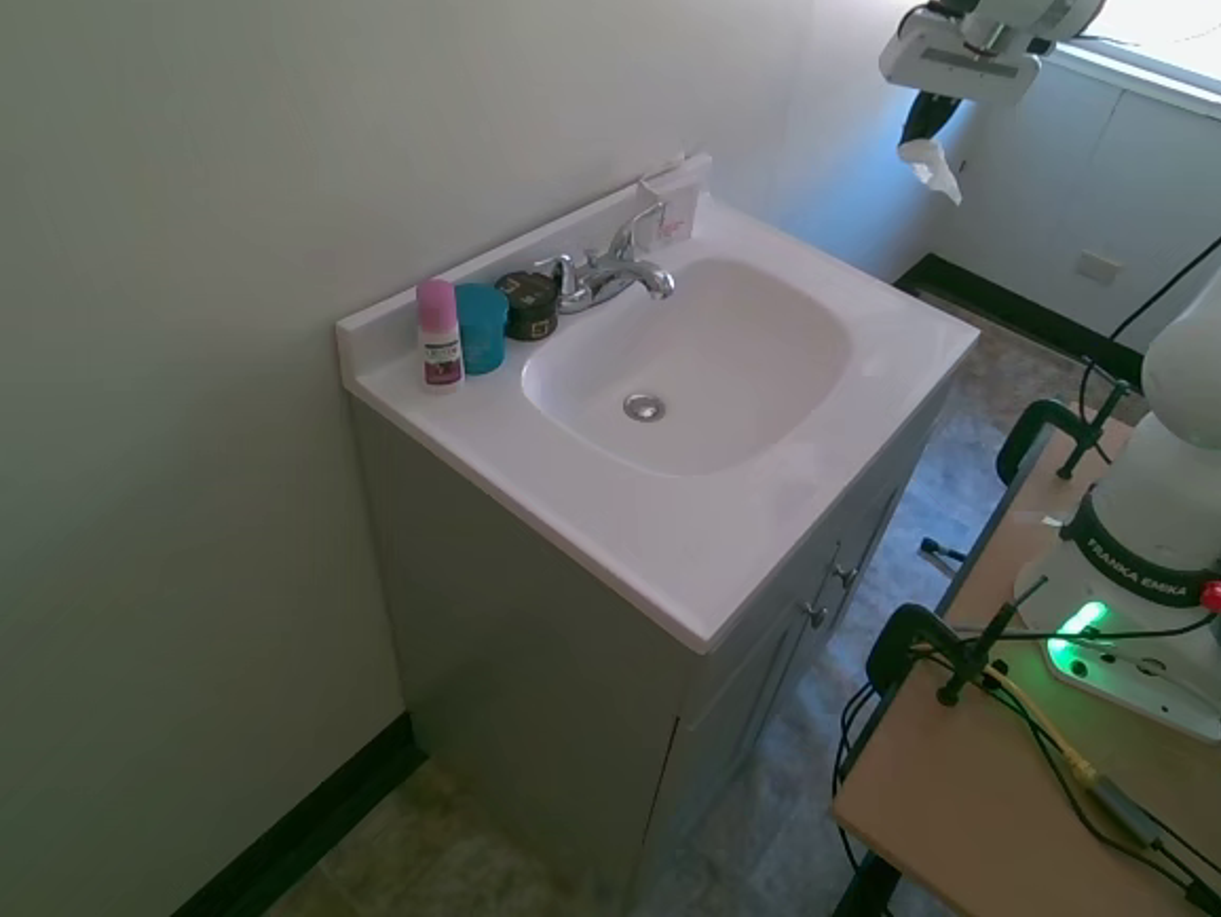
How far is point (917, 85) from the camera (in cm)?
99.5
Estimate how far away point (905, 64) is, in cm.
96.8
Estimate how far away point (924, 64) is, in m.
0.973
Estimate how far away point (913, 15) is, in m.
0.935
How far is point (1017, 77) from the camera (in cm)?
101.2
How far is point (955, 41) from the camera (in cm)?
95.5
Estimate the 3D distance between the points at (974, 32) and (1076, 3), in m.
0.139
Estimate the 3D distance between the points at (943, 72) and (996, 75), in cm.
7.2
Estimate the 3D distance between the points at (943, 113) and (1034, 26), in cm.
20.8
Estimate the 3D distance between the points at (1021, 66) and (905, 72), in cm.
15.0
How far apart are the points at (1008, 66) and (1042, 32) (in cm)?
15.9
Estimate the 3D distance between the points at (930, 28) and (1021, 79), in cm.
15.8
